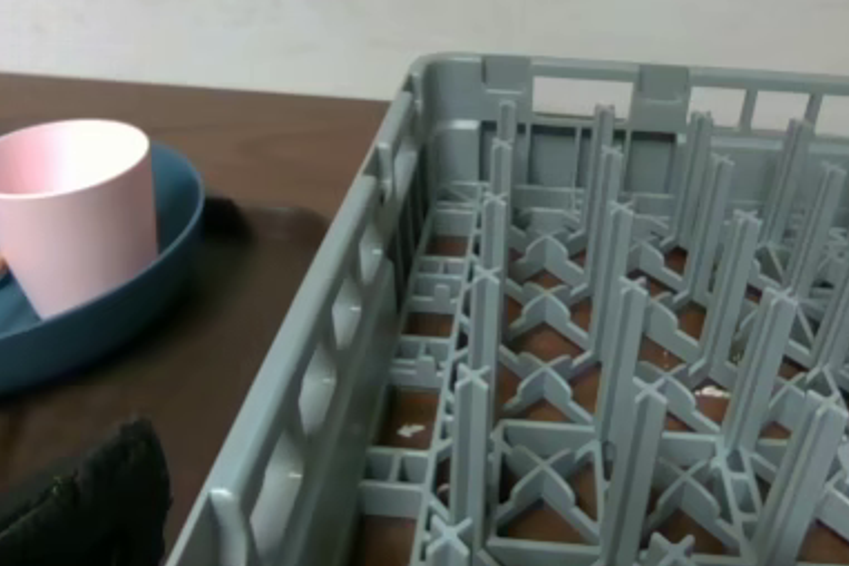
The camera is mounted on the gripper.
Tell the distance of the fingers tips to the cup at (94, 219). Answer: about 28.2 centimeters
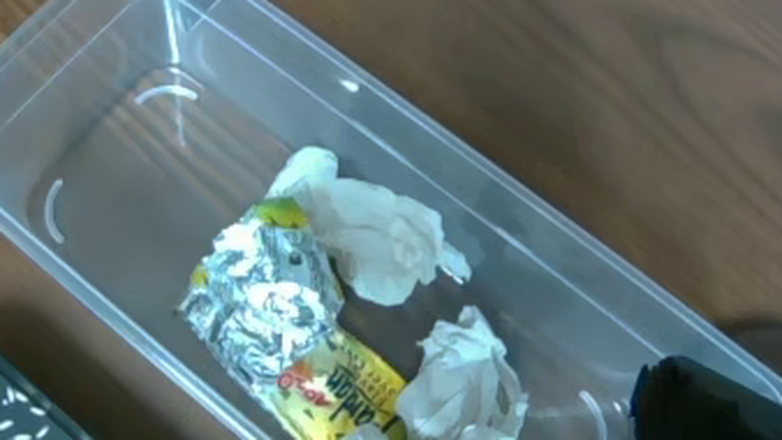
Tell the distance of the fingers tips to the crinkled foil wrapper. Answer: about 22.3 centimeters
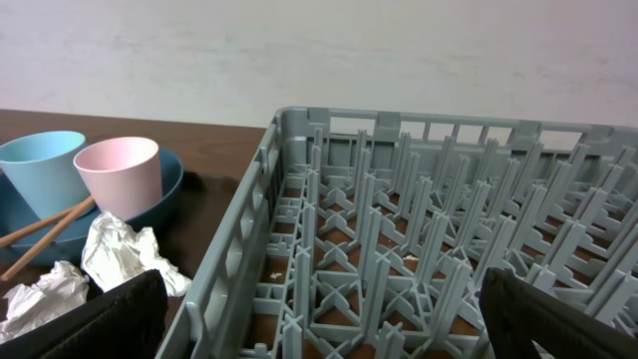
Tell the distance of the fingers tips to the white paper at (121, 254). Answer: about 24.4 centimeters
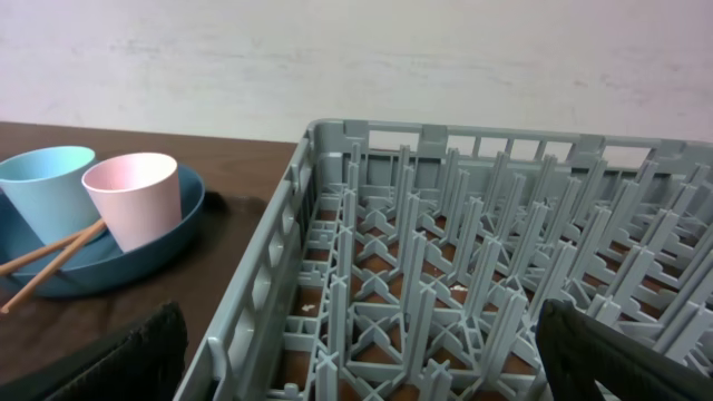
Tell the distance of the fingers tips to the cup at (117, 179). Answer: about 33.7 centimeters
